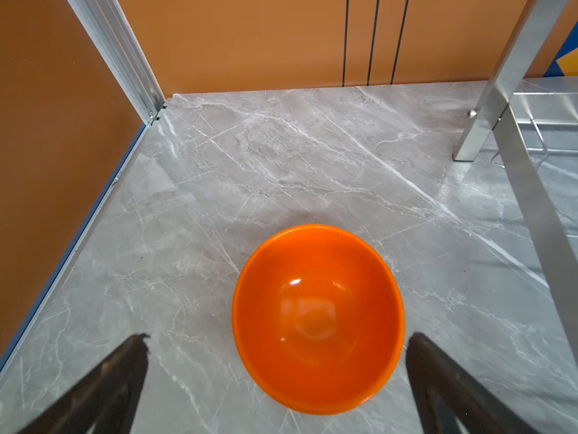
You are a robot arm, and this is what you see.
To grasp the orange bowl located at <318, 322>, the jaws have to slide right.
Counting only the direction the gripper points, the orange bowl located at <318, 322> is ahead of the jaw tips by 0.078 metres.
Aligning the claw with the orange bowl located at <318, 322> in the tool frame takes 0.030 metres to the right and 0.083 metres down.
